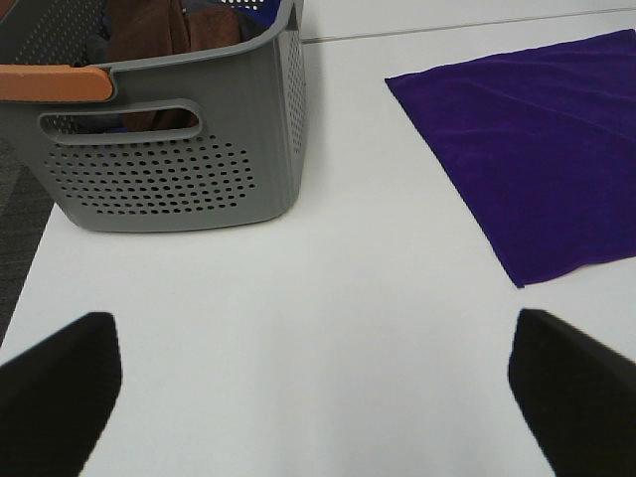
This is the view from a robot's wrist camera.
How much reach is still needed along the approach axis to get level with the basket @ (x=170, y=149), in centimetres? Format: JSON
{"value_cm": 29}
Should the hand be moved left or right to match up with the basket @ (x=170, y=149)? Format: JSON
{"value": "left"}
